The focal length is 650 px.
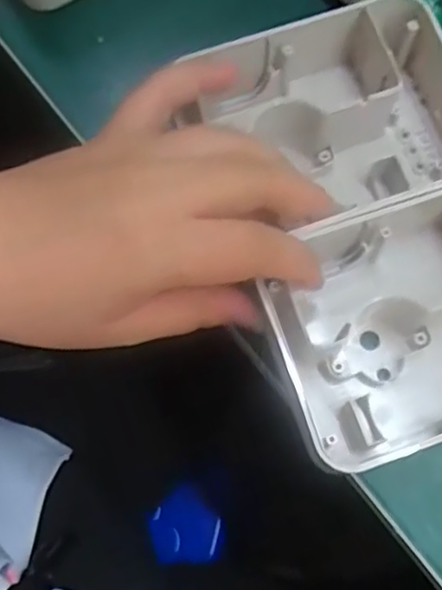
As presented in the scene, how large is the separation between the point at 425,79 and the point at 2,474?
299 mm

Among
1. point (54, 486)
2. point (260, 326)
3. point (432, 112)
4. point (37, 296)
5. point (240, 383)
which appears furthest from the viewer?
point (240, 383)

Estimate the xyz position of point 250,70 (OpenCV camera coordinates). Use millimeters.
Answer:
(14, -104, 317)

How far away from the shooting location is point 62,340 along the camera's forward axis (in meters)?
0.262

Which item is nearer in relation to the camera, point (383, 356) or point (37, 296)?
point (37, 296)

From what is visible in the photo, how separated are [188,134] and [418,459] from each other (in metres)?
0.166

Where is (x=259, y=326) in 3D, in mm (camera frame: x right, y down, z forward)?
(17, 14, 279)

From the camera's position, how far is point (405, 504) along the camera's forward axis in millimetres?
272

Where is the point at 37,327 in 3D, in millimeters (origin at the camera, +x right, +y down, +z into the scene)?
(-72, 14, 258)

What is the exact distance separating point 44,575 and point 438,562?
196 mm

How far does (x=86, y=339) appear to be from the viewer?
0.862 ft

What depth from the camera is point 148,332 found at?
269 millimetres

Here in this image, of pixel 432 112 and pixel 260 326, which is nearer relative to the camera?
pixel 260 326

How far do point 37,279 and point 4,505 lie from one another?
0.154 metres

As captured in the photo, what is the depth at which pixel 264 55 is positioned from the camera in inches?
12.29

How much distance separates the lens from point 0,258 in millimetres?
245

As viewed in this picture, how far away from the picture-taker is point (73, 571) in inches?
13.46

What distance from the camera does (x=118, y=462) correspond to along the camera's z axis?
486 mm

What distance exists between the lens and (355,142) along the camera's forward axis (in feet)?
1.064

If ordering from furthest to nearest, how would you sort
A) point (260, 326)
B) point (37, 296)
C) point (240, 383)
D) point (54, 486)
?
point (240, 383)
point (54, 486)
point (260, 326)
point (37, 296)

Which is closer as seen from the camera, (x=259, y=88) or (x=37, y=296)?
(x=37, y=296)

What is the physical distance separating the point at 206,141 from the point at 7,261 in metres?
0.087
